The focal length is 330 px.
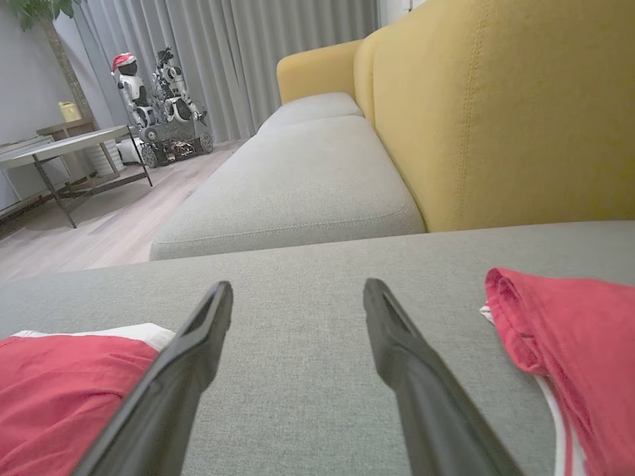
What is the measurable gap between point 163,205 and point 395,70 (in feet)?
5.276

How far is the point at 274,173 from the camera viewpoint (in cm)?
80.1

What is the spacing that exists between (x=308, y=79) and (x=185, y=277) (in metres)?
2.638

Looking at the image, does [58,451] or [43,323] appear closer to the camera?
[58,451]

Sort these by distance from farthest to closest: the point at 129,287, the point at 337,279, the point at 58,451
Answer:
the point at 129,287, the point at 337,279, the point at 58,451

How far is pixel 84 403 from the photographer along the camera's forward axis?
19.0 cm

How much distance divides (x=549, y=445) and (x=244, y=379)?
0.648ft

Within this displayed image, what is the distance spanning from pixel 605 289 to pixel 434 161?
0.368 m

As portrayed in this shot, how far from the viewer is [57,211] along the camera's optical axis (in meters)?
2.259

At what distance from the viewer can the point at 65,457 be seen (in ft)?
0.546

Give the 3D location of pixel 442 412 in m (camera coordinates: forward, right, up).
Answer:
(0.062, 0.024, -0.034)

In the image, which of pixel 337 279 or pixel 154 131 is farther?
pixel 154 131

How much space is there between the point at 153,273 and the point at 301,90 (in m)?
2.625

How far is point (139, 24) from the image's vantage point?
3230mm

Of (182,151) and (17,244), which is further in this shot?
(182,151)

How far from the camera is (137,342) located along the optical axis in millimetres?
242

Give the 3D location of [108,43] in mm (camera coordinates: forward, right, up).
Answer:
(3280, -2143, 2003)

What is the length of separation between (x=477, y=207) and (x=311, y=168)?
39.5 centimetres

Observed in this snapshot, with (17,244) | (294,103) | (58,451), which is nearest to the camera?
(58,451)

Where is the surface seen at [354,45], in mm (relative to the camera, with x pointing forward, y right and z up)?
(2559, 273, 1436)

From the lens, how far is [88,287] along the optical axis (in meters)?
0.432

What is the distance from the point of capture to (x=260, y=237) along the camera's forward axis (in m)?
0.607

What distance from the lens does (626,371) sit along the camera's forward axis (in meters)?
0.179
